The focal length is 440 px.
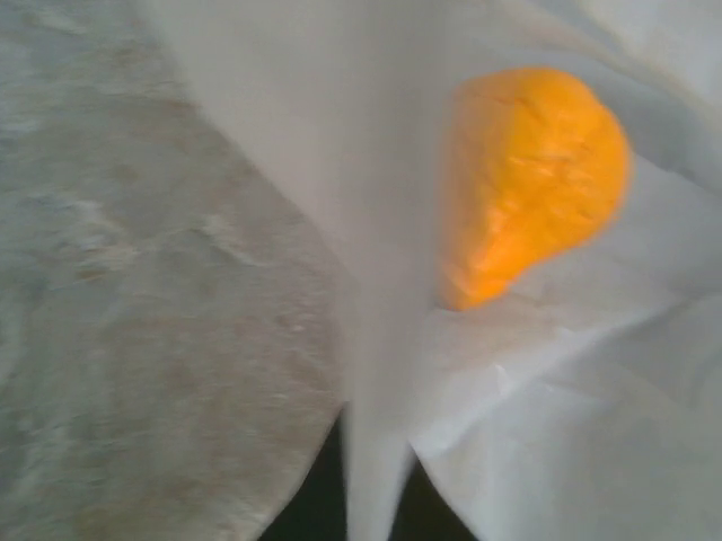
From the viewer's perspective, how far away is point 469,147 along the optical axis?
14.5 centimetres

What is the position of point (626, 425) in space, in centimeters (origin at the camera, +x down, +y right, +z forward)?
(6.7, 11.6, 19.1)

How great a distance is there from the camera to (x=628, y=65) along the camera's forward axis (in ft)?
0.802

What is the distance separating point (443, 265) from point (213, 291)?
0.253 feet

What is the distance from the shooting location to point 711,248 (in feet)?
0.724

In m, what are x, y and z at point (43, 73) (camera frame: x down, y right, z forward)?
(-0.064, -0.102, 0.141)

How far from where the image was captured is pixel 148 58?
6.15 inches

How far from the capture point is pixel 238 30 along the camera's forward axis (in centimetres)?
17.3

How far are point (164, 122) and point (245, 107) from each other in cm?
3.0

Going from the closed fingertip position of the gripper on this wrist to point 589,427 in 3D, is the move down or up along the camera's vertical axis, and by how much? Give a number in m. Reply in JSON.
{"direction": "down", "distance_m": 0.033}

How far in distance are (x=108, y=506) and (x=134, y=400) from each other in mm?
27

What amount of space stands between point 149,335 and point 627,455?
0.644 ft

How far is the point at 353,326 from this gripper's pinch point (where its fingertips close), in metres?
0.063

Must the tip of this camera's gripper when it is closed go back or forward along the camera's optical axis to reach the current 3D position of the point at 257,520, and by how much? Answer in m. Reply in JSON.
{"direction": "back", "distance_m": 0.042}

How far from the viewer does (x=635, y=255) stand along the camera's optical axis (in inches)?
8.28

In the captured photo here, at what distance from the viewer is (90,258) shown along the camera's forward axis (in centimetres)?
13.1

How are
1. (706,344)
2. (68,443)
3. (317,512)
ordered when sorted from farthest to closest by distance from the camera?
1. (706,344)
2. (68,443)
3. (317,512)

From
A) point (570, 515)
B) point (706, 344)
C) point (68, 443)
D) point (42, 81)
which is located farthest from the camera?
point (706, 344)

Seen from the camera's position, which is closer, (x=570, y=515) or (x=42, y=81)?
(x=42, y=81)

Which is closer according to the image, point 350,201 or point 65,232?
point 65,232

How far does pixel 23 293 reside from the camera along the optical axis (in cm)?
12.3

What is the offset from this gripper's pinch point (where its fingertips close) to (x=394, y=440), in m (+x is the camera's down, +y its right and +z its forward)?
(0.024, 0.010, 0.053)

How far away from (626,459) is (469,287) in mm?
117

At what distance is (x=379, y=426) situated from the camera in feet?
0.491

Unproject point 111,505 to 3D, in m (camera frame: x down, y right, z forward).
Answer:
(0.062, -0.066, 0.117)

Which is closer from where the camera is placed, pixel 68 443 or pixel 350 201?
pixel 68 443

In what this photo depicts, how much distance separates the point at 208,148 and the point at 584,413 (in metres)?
0.183
